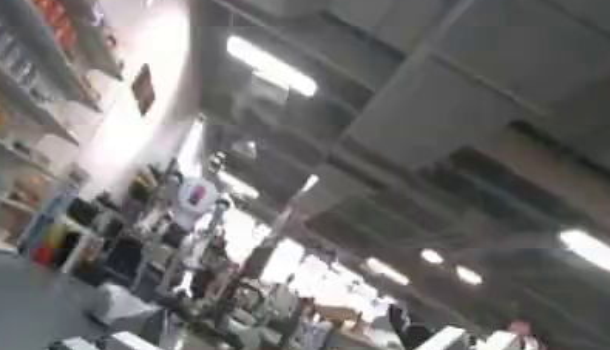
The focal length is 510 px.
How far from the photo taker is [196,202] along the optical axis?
16.238 ft

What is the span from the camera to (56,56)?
10.860ft

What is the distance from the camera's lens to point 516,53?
167.28 inches

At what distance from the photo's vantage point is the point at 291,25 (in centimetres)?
655.8

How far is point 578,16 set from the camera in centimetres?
360.2

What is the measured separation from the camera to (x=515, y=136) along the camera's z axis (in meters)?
6.268

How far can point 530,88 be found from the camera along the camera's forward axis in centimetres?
457.3

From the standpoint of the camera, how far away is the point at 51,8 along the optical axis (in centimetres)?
296.9

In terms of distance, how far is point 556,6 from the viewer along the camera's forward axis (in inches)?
142.56

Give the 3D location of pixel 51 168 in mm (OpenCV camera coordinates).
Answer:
(-2517, -65, 4780)
